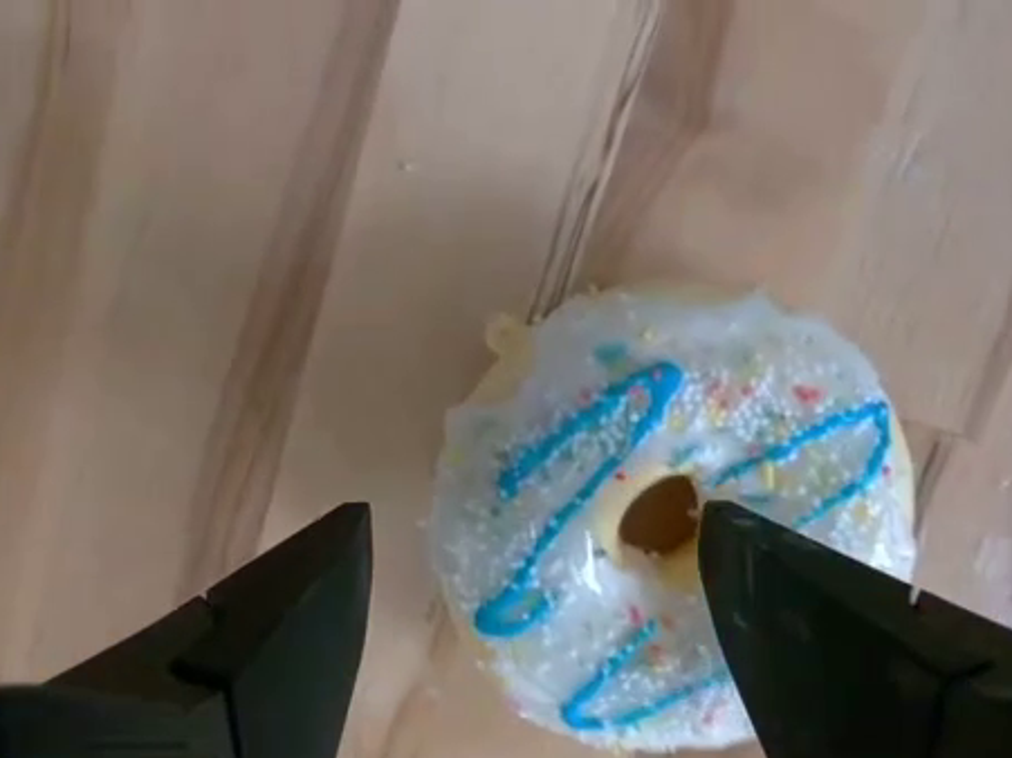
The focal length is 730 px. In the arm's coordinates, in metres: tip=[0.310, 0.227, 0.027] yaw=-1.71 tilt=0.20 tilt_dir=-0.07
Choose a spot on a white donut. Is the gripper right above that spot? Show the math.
White donut: pixel (656, 391)
Spot straight below the gripper: (544, 526)
Offset right in the picture ≈ 0.016 m
Offset up in the picture ≈ 0.021 m
Picture right, in the arm's axes = (cos(yaw), sin(yaw)) = (cos(-1.71), sin(-1.71)) = (-0.139, -0.990)
Picture up, in the arm's axes = (-sin(yaw), cos(yaw)) = (0.990, -0.139)
Move = offset right * picture right + offset up * picture up = 0.016 * (-0.139, -0.990) + 0.021 * (0.990, -0.139) = (0.019, -0.019) m
New position = tip + move = (0.310, 0.227) + (0.019, -0.019) = (0.329, 0.208) m
Distance to move = sqrt(0.019^2 + (-0.019)^2) = 0.027 m
Lined up (within 0.02 m)? 0.027 >= 0.02, so no
